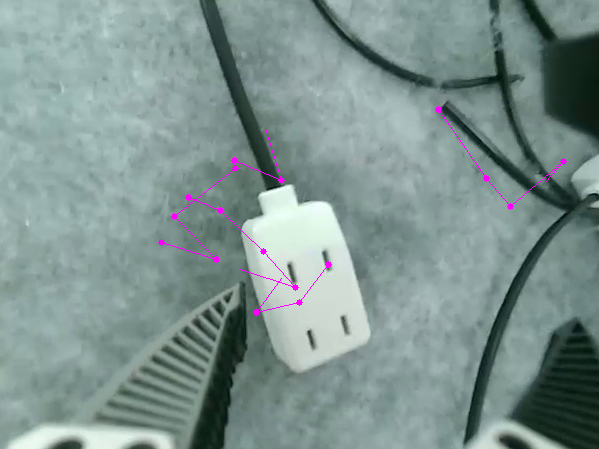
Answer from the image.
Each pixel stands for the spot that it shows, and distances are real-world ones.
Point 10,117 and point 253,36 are 81 millimeters apart.
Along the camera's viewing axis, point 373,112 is 171 millimeters out.
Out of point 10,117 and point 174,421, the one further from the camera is point 10,117.
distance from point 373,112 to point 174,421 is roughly 132 millimeters
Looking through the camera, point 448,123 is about 184 millimeters away.
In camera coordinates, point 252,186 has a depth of 153 millimeters.
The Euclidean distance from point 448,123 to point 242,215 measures 96 millimeters.
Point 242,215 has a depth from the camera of 152 millimeters.
